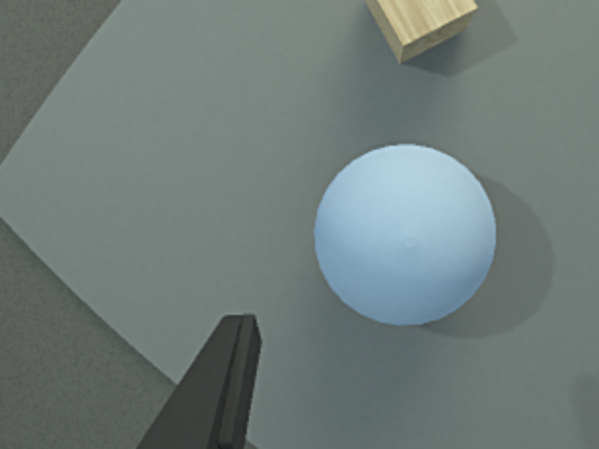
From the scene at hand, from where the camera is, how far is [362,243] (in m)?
0.201

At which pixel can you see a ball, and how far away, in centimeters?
[405,234], 19.6 centimeters

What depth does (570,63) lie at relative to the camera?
0.249 metres

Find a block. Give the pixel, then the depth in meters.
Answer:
(419,0), 0.224 meters

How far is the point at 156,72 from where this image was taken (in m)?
0.272

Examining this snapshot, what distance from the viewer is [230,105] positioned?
268 millimetres

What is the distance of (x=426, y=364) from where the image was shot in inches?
10.37
